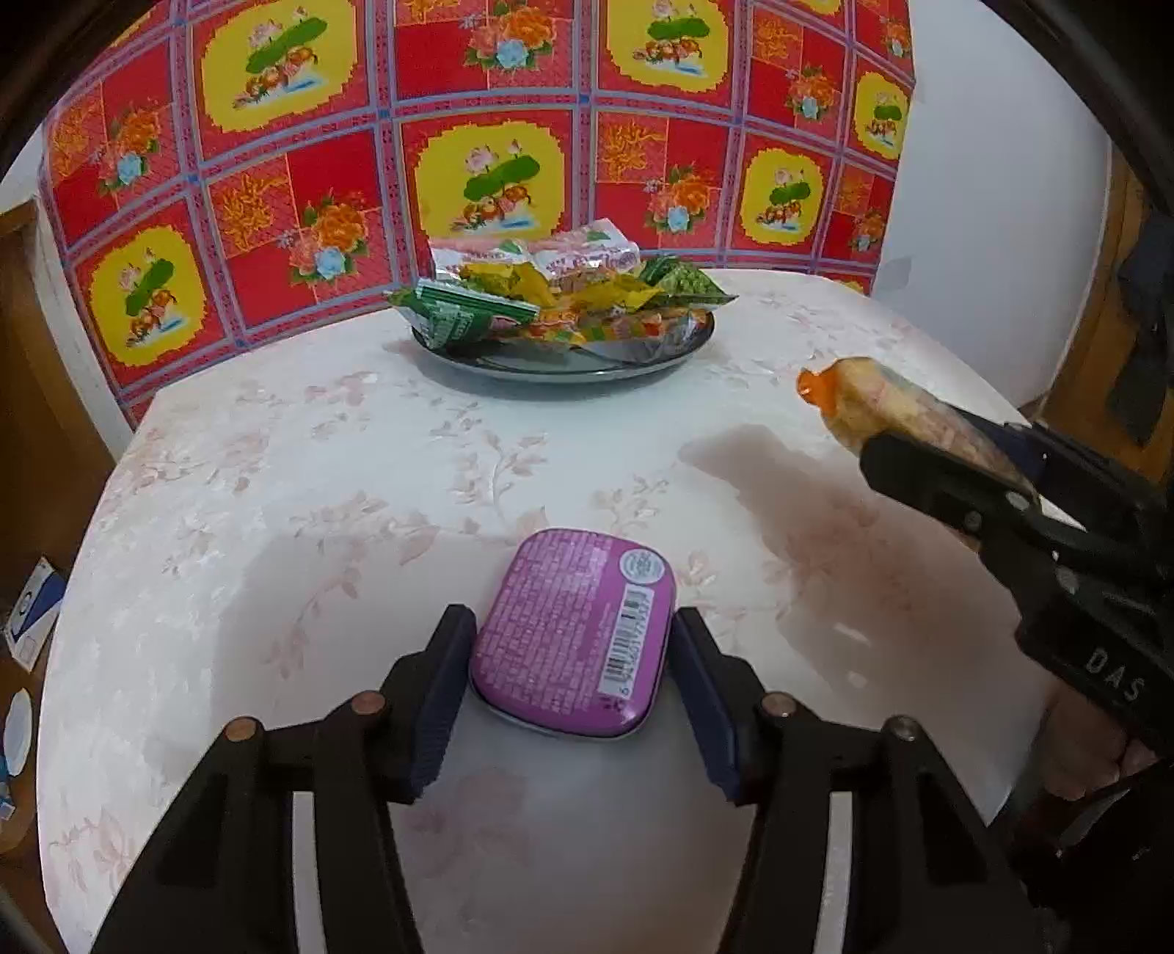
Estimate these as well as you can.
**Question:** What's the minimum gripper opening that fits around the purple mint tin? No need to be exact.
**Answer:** Approx. 2 in

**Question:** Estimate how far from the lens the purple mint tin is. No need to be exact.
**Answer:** Approx. 4 in

